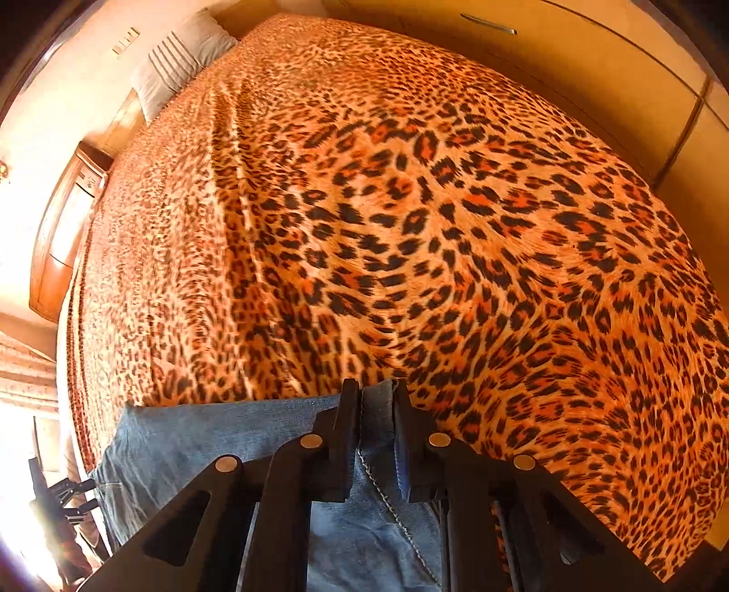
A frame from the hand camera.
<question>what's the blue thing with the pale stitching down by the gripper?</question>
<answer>it looks like a pair of denim jeans.</answer>
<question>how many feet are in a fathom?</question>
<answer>six feet</answer>
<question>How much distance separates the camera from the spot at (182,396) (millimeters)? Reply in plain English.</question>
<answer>The spot at (182,396) has a depth from the camera of 183 millimeters.</answer>
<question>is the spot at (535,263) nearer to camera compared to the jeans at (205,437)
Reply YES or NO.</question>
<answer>YES</answer>
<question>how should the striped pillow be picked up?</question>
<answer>pinch a corner and lift gently</answer>
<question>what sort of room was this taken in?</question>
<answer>it looks like a bedroom.</answer>
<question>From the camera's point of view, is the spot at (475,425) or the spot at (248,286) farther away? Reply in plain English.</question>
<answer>Of the spot at (248,286) and the spot at (475,425), the one with the larger depth is the spot at (248,286).</answer>
